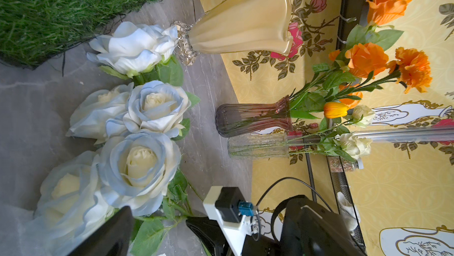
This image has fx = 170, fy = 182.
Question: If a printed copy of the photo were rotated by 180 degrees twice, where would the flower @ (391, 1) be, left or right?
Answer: right

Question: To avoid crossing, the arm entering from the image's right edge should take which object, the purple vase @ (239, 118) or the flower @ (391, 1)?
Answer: the flower

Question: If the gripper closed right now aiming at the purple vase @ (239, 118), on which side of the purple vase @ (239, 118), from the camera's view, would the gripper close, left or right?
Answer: left

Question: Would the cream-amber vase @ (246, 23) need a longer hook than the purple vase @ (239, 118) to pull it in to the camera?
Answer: no

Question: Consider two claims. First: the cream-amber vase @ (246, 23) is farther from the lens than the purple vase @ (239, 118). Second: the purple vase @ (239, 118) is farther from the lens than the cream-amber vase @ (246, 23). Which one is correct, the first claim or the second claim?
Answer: the second claim

